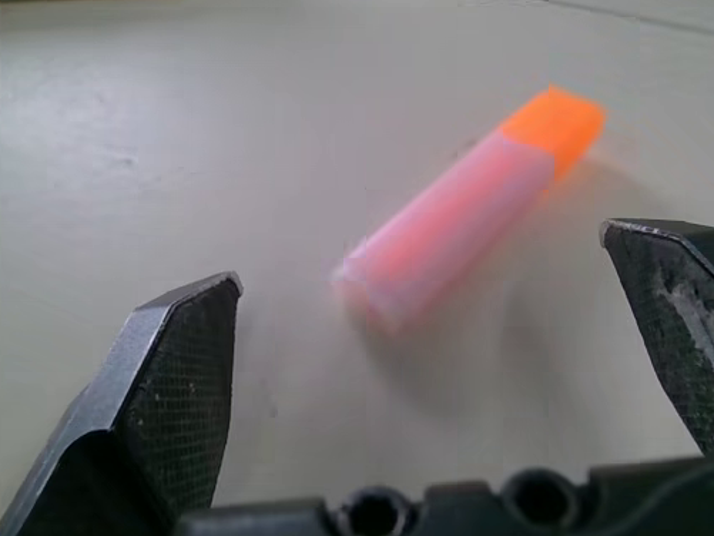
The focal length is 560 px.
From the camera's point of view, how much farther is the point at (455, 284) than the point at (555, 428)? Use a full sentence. How much farther the point at (455, 284) is than the point at (555, 428) from the camera: 2.0 cm.
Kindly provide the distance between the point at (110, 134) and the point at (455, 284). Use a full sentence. The Euclidean distance from the point at (110, 134) to the point at (455, 284) measures 11.4 cm.
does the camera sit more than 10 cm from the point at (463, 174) yes
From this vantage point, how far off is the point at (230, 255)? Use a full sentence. The depth of the point at (230, 255) is 14.3 cm.
